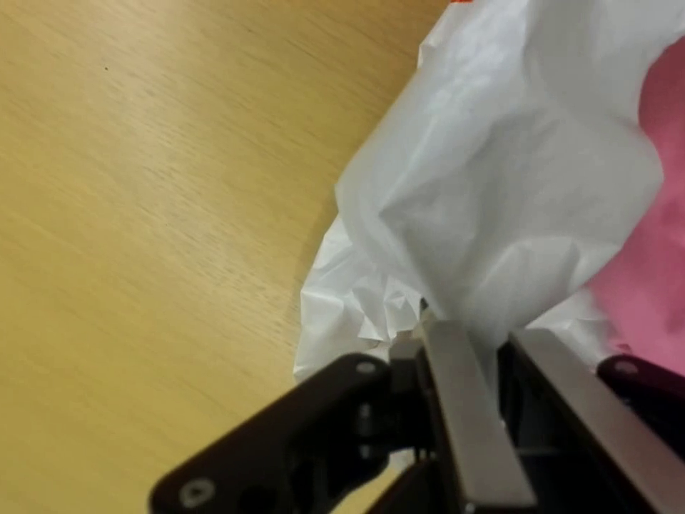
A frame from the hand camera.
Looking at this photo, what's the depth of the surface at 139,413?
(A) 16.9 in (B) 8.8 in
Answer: A
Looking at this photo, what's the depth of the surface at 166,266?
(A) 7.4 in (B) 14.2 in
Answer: B
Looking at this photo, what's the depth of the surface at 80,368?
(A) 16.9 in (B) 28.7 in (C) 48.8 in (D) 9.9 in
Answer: A
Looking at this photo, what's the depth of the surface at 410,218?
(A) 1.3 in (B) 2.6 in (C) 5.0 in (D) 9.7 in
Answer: C
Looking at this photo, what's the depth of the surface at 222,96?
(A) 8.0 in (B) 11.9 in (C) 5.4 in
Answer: B
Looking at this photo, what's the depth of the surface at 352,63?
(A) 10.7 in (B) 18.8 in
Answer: A
